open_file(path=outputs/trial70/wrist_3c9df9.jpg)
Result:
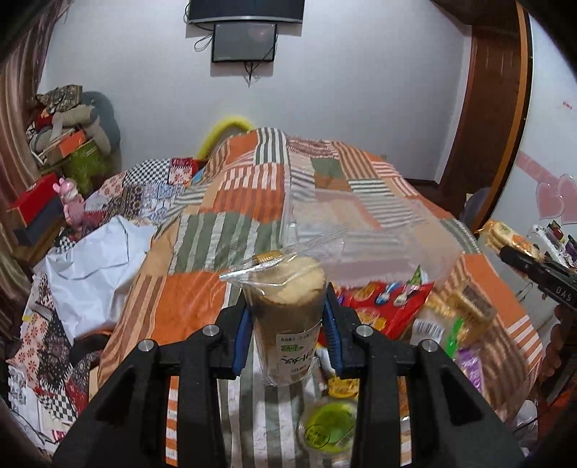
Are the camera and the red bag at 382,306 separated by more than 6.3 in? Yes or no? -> Yes.
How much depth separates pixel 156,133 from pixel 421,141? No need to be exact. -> About 19 in.
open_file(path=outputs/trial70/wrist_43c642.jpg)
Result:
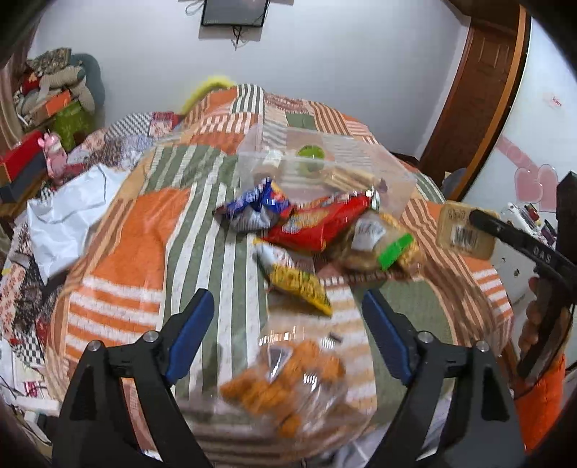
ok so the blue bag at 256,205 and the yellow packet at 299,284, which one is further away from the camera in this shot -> The blue bag.
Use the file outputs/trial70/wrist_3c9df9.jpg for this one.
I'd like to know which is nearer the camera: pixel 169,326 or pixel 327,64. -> Pixel 169,326.
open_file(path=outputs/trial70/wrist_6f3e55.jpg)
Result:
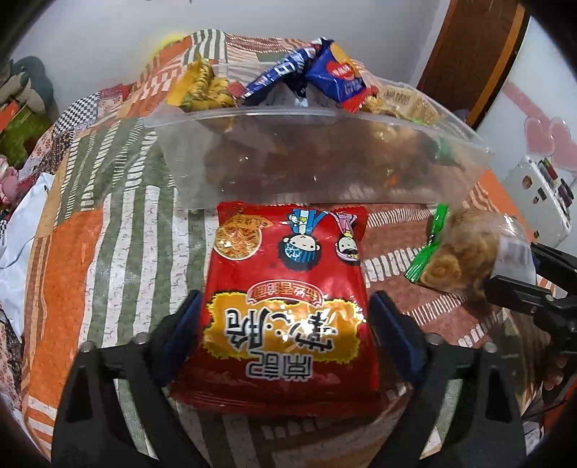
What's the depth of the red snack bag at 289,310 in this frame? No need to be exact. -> About 3 in.
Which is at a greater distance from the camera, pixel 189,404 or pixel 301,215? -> Pixel 301,215.
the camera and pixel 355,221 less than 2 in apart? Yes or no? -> No.
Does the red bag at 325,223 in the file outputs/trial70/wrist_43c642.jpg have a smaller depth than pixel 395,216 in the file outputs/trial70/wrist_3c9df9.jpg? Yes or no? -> Yes.
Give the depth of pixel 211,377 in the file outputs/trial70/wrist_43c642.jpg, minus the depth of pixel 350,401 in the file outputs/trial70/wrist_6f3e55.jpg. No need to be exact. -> 3 in.
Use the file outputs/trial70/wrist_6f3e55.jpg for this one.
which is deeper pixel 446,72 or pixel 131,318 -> Pixel 446,72.
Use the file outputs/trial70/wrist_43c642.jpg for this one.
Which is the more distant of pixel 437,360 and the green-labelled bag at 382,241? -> The green-labelled bag at 382,241.
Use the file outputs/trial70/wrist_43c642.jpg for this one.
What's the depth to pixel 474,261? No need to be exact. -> About 11 in.
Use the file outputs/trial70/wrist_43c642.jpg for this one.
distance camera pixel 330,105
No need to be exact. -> About 61 in.
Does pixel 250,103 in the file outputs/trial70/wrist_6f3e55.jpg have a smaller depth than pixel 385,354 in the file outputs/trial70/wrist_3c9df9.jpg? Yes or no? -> No.
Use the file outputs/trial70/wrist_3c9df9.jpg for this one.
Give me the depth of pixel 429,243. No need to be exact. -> About 14 in.
